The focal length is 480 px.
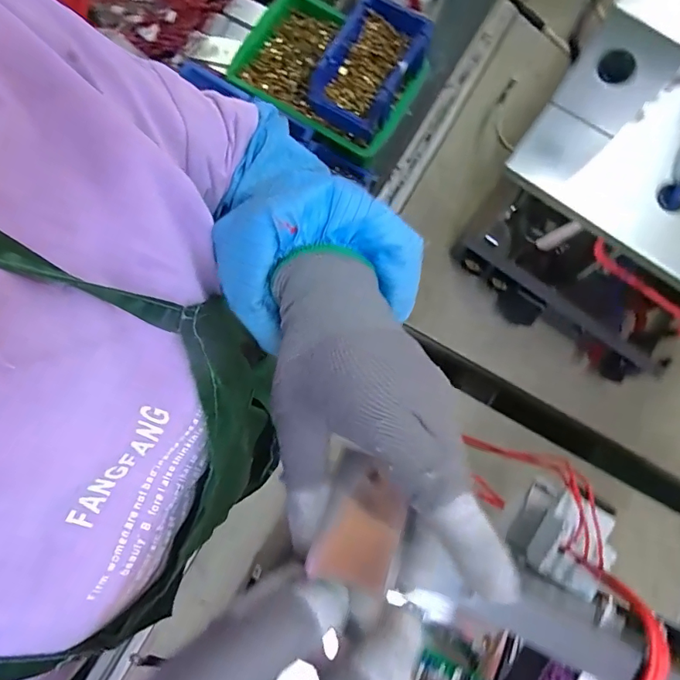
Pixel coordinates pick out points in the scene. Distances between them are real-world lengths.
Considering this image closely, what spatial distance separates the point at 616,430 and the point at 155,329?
66.0cm

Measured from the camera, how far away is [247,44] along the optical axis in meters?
0.730

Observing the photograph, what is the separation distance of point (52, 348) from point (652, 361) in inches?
26.34

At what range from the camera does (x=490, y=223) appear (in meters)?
0.677

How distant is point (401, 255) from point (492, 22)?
74.5 centimetres

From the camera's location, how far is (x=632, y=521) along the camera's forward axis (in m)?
0.657

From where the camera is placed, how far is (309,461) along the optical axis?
0.212 meters

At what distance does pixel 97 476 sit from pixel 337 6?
718 millimetres

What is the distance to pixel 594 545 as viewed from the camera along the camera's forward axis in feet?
1.249

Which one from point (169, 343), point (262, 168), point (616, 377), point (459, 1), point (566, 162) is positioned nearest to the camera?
point (169, 343)

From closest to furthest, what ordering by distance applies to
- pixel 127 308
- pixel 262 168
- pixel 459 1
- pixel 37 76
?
pixel 37 76 → pixel 127 308 → pixel 262 168 → pixel 459 1

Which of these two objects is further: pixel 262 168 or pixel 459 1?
pixel 459 1

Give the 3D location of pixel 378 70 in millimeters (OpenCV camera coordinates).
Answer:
(53, -372, 654)

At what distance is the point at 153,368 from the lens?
24.6cm

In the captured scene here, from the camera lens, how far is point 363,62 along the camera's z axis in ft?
2.142

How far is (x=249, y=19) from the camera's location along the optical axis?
2.414ft

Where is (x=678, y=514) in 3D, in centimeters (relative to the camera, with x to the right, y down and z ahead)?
(47.1, 24.4, 66.7)

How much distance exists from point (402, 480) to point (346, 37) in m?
0.661

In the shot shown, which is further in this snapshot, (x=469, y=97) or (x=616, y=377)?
(x=469, y=97)

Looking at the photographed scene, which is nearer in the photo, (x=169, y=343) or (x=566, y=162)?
(x=169, y=343)

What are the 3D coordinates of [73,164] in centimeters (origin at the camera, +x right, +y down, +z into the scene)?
(-11.6, -7.7, 20.7)

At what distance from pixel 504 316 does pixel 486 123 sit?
1.034 ft

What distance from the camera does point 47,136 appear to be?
0.196 metres
